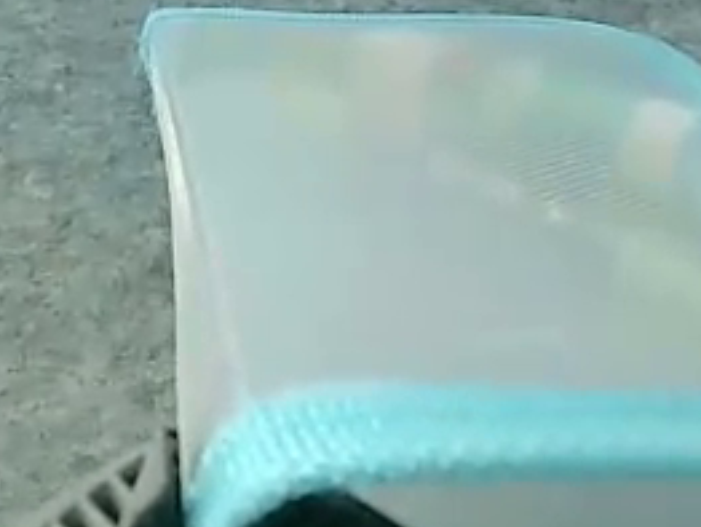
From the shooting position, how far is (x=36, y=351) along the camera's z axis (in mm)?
237

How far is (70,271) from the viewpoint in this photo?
0.248 metres

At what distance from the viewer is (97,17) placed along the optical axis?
11.63 inches

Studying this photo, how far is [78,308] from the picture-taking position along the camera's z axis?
24.3cm

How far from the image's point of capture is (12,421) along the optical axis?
22.7 cm

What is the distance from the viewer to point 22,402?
9.03 inches

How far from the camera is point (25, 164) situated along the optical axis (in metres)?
0.266

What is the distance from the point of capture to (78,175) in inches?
10.41
